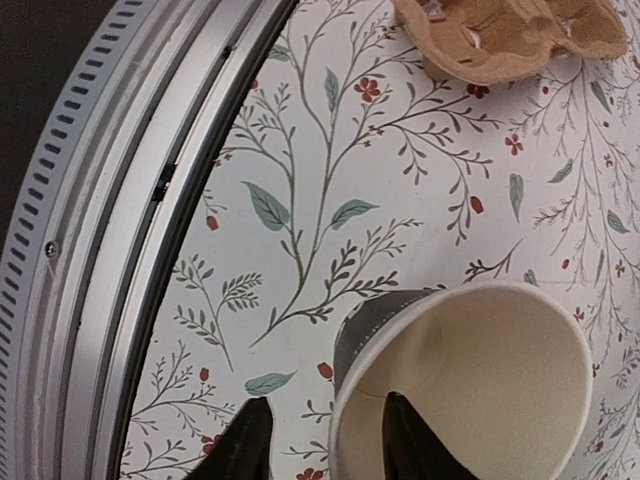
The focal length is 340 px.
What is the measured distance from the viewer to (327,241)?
18.7 cm

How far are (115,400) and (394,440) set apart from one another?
189 mm

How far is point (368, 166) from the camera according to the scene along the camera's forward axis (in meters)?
0.190

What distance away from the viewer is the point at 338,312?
18.5cm

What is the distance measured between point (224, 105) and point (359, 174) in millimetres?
90

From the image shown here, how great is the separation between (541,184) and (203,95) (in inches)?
8.98

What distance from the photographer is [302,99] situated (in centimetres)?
19.0

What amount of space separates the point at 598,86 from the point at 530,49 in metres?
0.117

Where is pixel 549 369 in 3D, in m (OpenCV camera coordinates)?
(0.076, 0.044, 0.090)

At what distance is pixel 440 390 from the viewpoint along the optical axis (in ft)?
0.501

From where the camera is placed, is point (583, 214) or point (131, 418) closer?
point (131, 418)

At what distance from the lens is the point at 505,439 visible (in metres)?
0.095

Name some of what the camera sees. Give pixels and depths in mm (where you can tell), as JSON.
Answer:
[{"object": "cup", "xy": [480, 389]}, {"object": "carrier", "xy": [511, 35], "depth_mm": 174}]

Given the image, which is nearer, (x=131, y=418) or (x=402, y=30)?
(x=131, y=418)

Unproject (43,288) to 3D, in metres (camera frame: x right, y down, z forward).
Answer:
(-0.185, 0.034, 0.173)

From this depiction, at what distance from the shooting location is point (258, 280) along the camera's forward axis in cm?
18.3

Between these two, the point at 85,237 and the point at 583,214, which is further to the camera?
the point at 583,214

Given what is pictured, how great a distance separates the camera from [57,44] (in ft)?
0.591
